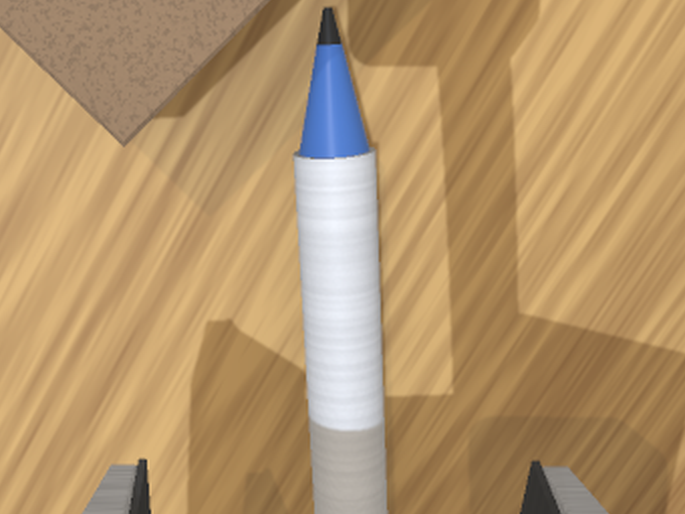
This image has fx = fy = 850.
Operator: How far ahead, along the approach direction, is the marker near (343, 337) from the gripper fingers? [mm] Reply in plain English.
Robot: Along the tool axis, the marker near (343, 337) sits beyond the tool tip by 48 mm.
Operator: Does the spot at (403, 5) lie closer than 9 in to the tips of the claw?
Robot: yep
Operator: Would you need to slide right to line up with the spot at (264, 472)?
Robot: nope
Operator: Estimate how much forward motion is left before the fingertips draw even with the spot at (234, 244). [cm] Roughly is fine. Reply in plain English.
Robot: Depth-wise, along the approach, the spot at (234, 244) lies in front of the fingers by 7 cm.
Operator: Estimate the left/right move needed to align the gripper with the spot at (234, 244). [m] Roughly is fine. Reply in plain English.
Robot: In the left-right direction, the spot at (234, 244) is displaced from the claw by 0.02 m left.
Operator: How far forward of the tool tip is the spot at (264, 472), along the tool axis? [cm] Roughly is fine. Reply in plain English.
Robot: In the gripper's forward direction, the gap from the tips to the spot at (264, 472) measures 5 cm.
